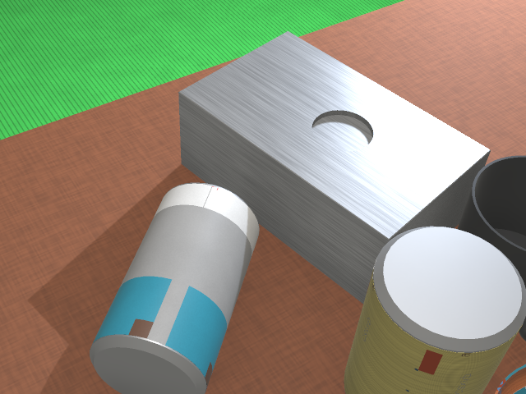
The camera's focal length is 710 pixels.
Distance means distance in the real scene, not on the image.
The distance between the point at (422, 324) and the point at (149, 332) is 136 mm.
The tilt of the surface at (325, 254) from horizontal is 90 deg.
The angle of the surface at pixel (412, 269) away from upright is 90 deg.
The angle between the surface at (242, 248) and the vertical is 27 deg.
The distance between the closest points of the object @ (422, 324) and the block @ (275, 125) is 22 mm.
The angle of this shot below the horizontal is 47 deg.
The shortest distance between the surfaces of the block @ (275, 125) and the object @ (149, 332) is 25 mm.
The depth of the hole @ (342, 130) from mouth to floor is 4 mm.
